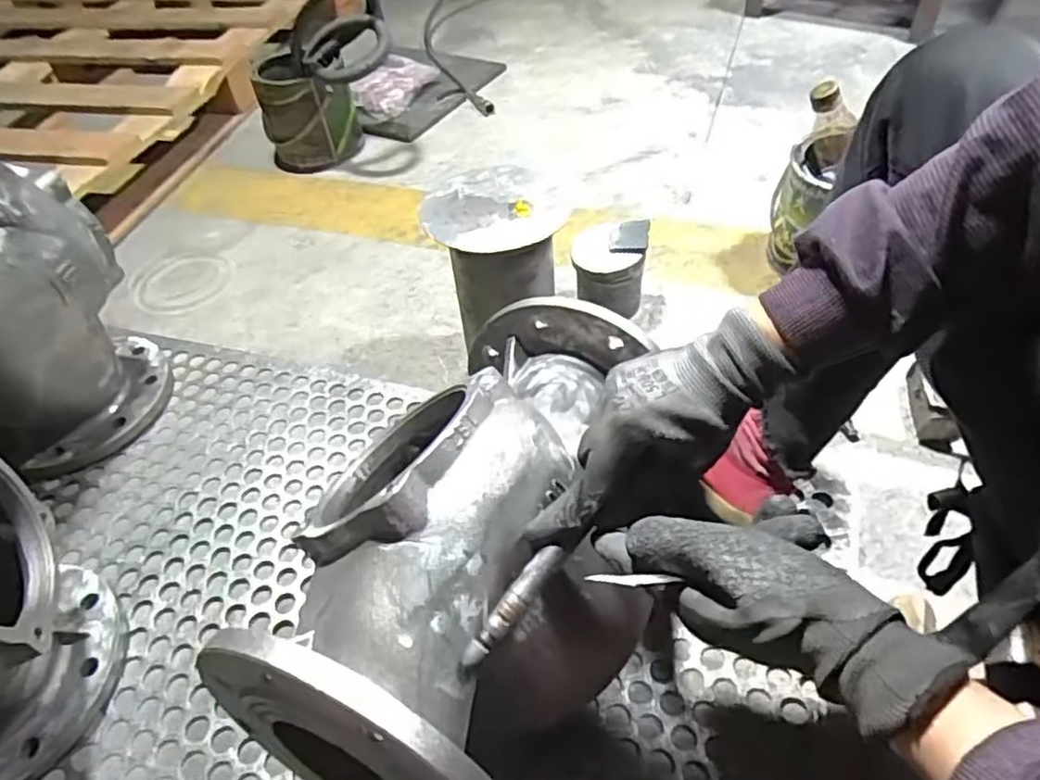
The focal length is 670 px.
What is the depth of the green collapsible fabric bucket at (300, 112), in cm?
110.4
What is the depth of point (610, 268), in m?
0.789
